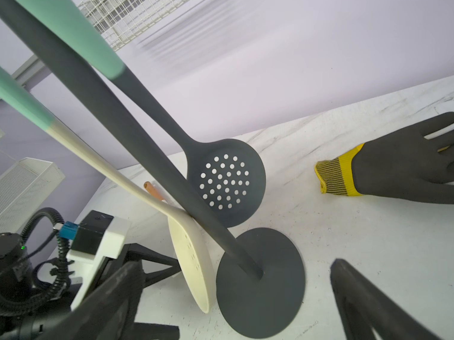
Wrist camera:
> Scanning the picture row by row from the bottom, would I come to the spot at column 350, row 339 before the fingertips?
yes
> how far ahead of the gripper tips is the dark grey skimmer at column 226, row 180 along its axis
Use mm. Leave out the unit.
152
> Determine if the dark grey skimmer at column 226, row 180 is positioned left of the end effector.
yes
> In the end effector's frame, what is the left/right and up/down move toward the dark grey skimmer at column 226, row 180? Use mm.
10 left / 51 down
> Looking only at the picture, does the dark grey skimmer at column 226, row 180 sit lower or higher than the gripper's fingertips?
higher
